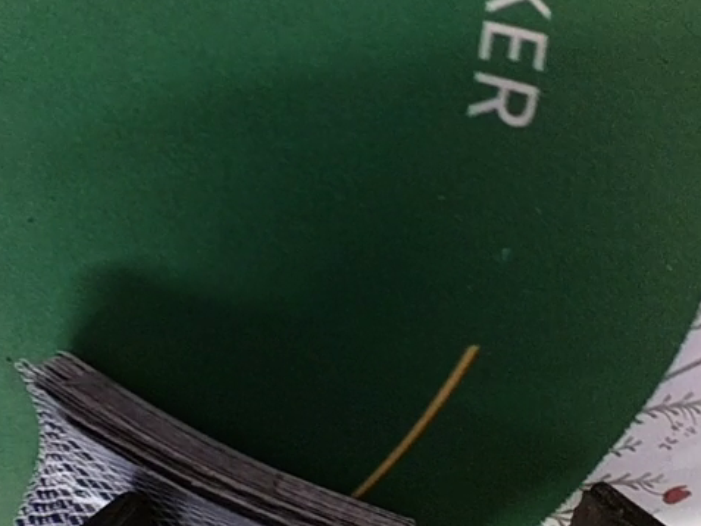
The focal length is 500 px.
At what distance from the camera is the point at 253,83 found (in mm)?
80

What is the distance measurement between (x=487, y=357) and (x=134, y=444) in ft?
0.226

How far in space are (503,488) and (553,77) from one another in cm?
7.9

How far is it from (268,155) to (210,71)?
0.018m

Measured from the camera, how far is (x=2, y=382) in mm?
108

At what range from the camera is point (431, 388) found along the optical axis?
0.291 ft

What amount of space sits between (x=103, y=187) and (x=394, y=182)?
0.183 feet

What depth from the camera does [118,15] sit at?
8.0cm

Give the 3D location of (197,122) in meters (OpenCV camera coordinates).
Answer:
(-0.027, -0.025, 0.083)

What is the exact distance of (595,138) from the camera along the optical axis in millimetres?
73

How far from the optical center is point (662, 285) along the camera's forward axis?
0.077m

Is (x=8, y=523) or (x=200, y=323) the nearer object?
(x=200, y=323)

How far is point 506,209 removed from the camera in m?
0.079

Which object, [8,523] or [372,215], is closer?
[372,215]

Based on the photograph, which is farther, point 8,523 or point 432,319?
point 8,523

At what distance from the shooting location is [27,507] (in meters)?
0.097

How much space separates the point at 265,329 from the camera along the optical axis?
91 millimetres

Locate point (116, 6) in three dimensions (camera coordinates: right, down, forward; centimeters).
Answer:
(-4.4, -4.8, 7.9)

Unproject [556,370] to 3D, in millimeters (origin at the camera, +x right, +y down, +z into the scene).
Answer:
(37, 20, 84)

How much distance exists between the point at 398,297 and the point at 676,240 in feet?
0.166
